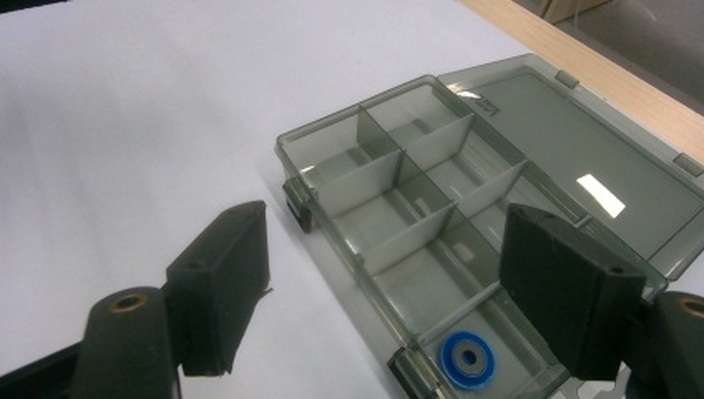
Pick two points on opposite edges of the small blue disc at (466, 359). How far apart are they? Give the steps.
Physical span ≈ 2.9 cm
Endpoints: (440, 359), (493, 359)
Span in pixels = 493 - 440 = 53 px
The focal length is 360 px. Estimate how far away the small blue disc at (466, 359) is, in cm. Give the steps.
Depth = focal length × physical span / span in pixels = 360 × 2.9 / 53 = 19.7 cm
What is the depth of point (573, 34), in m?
1.531
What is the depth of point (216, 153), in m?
0.272
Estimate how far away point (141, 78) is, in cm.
31.4
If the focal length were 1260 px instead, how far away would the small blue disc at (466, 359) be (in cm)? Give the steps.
Depth = focal length × physical span / span in pixels = 1260 × 2.9 / 53 = 68.9 cm
